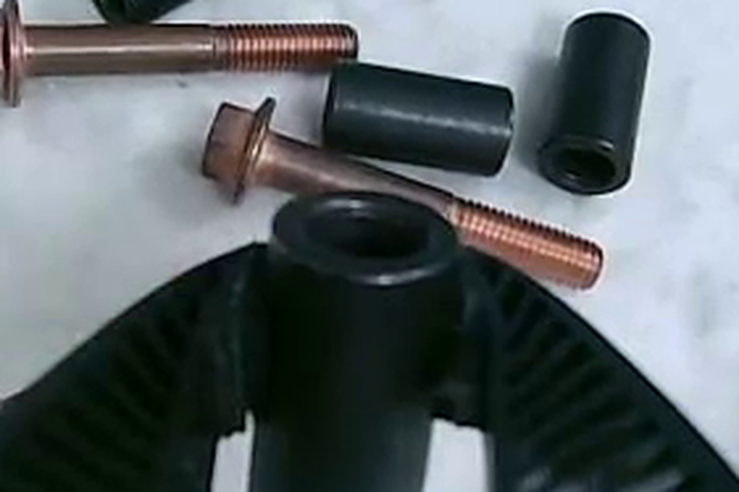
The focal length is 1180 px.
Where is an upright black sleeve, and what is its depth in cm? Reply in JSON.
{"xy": [353, 398], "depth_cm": 12.3}
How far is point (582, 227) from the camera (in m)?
0.223
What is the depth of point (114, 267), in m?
0.201
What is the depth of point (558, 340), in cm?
11.4
